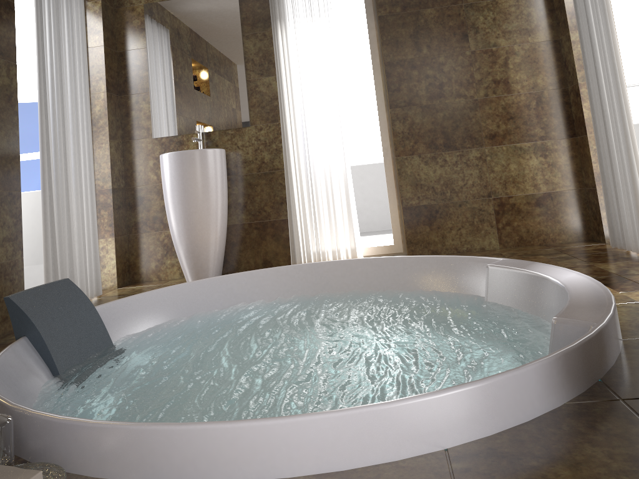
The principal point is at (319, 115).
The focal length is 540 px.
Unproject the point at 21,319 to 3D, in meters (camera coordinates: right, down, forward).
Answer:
(-0.91, 0.63, 1.65)

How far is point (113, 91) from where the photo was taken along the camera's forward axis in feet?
13.6

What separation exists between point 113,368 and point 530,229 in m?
2.97

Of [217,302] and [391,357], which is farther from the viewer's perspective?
[217,302]

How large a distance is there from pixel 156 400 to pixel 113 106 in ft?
10.1

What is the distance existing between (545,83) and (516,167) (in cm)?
64

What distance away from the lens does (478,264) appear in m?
2.20

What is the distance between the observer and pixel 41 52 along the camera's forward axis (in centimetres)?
320

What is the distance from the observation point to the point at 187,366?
158 cm

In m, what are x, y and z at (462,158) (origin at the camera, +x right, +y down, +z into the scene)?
(1.03, 0.31, 3.87)

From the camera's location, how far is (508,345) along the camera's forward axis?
4.92 feet

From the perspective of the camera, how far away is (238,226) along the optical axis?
3993 mm

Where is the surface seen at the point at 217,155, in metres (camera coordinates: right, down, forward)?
(-0.71, 0.28, 3.75)

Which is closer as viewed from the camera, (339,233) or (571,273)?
(571,273)

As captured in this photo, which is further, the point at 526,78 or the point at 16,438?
the point at 526,78

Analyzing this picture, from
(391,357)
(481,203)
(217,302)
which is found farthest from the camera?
(481,203)

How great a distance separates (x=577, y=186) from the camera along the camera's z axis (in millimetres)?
3754

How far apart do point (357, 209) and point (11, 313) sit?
502cm

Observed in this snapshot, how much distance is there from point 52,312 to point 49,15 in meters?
2.15

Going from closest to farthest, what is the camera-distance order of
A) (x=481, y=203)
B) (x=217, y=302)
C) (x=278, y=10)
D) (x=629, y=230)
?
(x=217, y=302) → (x=629, y=230) → (x=481, y=203) → (x=278, y=10)

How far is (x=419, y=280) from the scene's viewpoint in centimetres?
235

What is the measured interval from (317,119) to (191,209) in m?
1.10

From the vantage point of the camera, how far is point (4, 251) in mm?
2760
